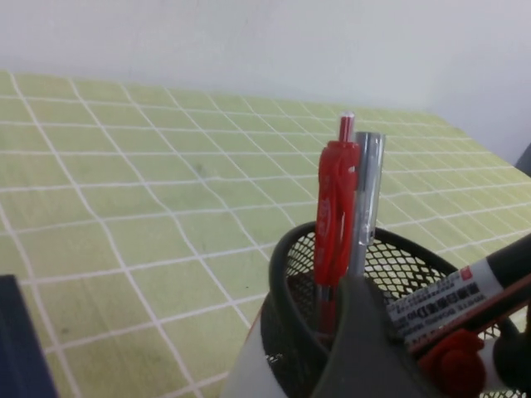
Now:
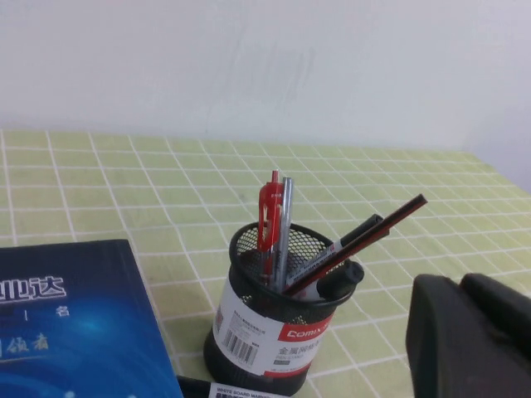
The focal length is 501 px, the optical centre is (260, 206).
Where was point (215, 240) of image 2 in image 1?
[171, 243]
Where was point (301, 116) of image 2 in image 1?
[260, 58]
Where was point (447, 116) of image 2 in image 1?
[421, 69]
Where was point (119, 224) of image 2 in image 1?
[0, 223]
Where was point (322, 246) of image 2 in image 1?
[420, 267]
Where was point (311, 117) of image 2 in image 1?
[272, 60]
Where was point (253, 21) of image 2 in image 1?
out of view
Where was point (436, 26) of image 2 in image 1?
out of view
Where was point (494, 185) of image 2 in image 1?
[475, 152]
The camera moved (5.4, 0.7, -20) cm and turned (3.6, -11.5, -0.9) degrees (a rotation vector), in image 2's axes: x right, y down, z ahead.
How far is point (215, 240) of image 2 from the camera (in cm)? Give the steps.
Same point in image 1: (171, 243)
Lens distortion: small
Without the rotation = (171, 243) rotated by (-3.6, 11.5, 0.9) degrees = (271, 274)
Disparity in x = 271 - 215 = 56 px
Pixels from centre = 271 - 260 = 11 px
Depth = (focal length · move right - pixels from centre · move ahead) / disparity = (501 · 5.4 - 11 · (-20)) / 56 = (2705.4 - (-220)) / 56 = 2925.4 / 56 = 52.2 cm
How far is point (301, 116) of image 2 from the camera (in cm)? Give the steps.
Same point in image 1: (260, 58)
Lens distortion: small
Without the rotation = (260, 58) rotated by (-3.6, 11.5, 0.9) degrees = (363, 90)
Disparity in x = 363 - 301 = 62 px
Pixels from centre = 363 - 260 = 103 px
Depth = (focal length · move right - pixels from centre · move ahead) / disparity = (501 · 5.4 - 103 · (-20)) / 62 = (2705.4 - (-2060)) / 62 = 4765.4 / 62 = 76.9 cm
